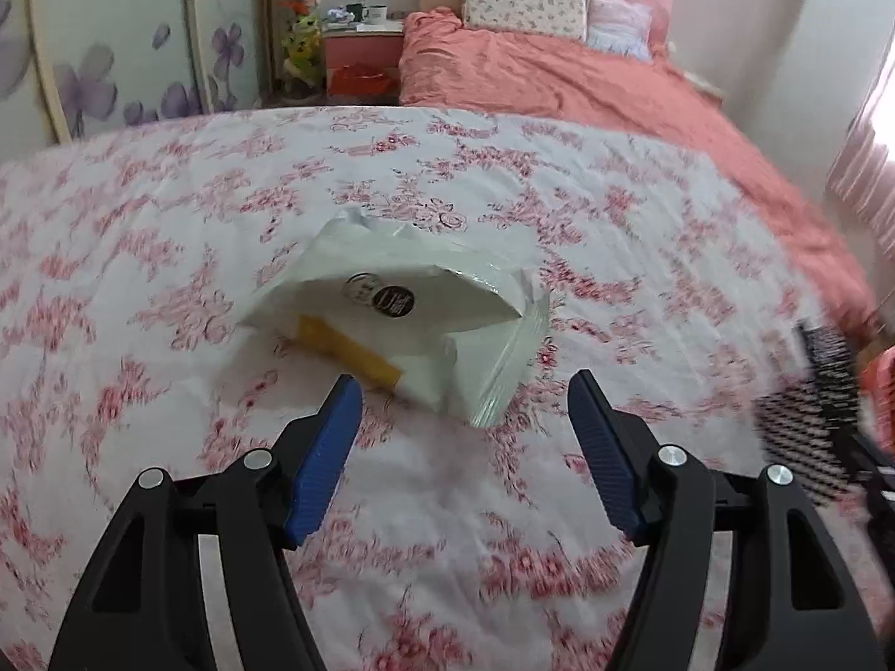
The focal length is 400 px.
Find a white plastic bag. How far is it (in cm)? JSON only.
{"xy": [437, 321], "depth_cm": 16.7}
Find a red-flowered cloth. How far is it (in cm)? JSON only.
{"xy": [466, 561], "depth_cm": 12.2}
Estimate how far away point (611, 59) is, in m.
1.687
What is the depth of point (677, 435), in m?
0.166
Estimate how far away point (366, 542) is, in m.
0.122
